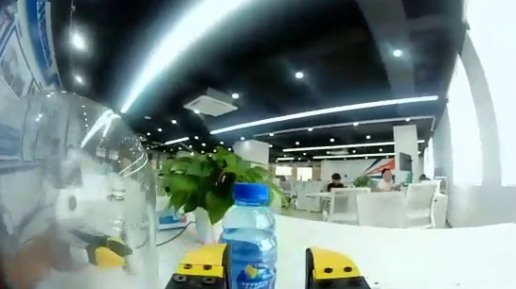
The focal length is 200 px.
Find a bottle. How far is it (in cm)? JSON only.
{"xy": [248, 228], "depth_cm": 20.0}
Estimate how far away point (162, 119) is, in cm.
481.7
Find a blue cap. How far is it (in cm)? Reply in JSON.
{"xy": [255, 193], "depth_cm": 21.2}
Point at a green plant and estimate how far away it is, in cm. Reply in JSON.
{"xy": [200, 178], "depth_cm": 50.0}
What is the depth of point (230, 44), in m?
2.56
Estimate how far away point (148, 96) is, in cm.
378.7
